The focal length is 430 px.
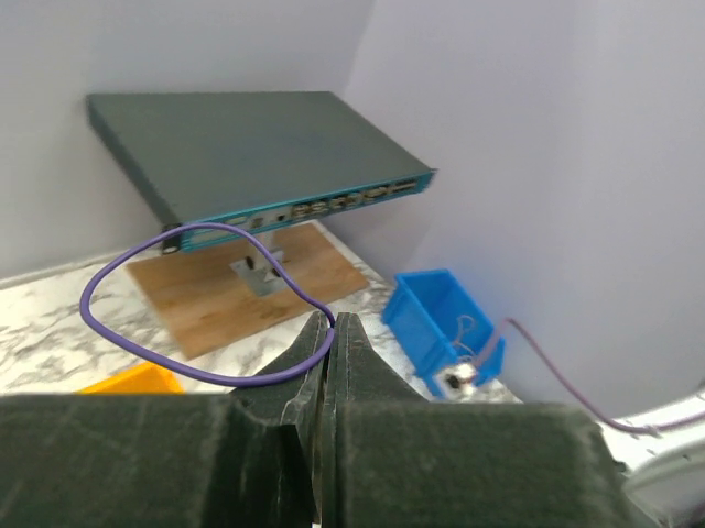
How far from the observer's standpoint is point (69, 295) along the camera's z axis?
2.228 ft

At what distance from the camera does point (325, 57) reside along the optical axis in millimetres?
847

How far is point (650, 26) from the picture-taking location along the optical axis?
623 millimetres

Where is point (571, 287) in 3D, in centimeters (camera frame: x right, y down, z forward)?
(40.0, 3.4, 79.5)

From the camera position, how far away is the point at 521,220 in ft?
2.679

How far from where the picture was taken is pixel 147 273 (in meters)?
0.753

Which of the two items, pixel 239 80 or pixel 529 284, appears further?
pixel 529 284

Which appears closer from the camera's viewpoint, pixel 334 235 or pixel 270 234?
pixel 270 234

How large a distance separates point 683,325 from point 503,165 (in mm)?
402

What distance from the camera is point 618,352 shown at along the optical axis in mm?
777

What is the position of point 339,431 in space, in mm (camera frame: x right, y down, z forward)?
(-1, 12, 32)

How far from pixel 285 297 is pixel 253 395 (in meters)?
0.770

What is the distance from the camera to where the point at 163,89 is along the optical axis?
0.645 m

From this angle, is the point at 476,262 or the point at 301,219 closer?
the point at 301,219

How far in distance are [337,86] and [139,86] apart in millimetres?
438

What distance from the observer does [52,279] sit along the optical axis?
687 mm

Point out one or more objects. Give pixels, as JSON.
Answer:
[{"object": "purple wire", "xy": [85, 306]}]

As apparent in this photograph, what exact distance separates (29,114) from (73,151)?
0.074 m
